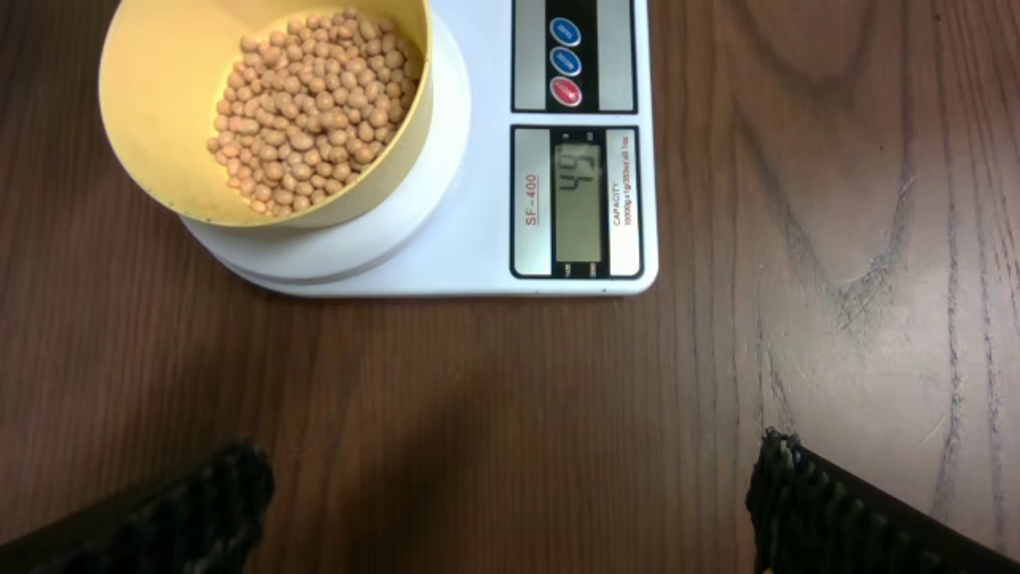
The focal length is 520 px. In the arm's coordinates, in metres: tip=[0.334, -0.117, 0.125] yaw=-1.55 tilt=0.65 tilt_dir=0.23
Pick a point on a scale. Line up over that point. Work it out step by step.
Scale: pixel (515, 216)
Going straight down, the gripper lands at: (556, 421)
Gap right in the image: about -0.015 m
Gap up in the image: about 0.084 m
Image right, in the arm's axes = (cos(yaw), sin(yaw)) = (cos(-1.55), sin(-1.55)) = (0.021, -1.000)
Image up, in the arm's axes = (-sin(yaw), cos(yaw)) = (1.000, 0.021)
Move = gap right * image right + gap up * image up = -0.015 * (0.021, -1.000) + 0.084 * (1.000, 0.021) = (0.084, 0.017) m
Goal = tip + move = (0.334, -0.117) + (0.084, 0.017) = (0.418, -0.100) m
Length of the move = sqrt(0.084^2 + 0.017^2) = 0.086 m
Lined up already (within 0.02 m)? 0.086 >= 0.02, so no
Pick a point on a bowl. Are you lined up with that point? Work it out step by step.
Bowl: pixel (171, 50)
Going straight down, the gripper lands at: (556, 421)
Gap right in the image: about -0.141 m
Gap up in the image: about 0.139 m
Image right, in the arm's axes = (cos(yaw), sin(yaw)) = (cos(-1.55), sin(-1.55)) = (0.021, -1.000)
Image up, in the arm's axes = (-sin(yaw), cos(yaw)) = (1.000, 0.021)
Move = gap right * image right + gap up * image up = -0.141 * (0.021, -1.000) + 0.139 * (1.000, 0.021) = (0.136, 0.144) m
Goal = tip + move = (0.334, -0.117) + (0.136, 0.144) = (0.470, 0.027) m
Length of the move = sqrt(0.136^2 + 0.144^2) = 0.198 m
Lined up (within 0.02 m)? 0.198 >= 0.02, so no
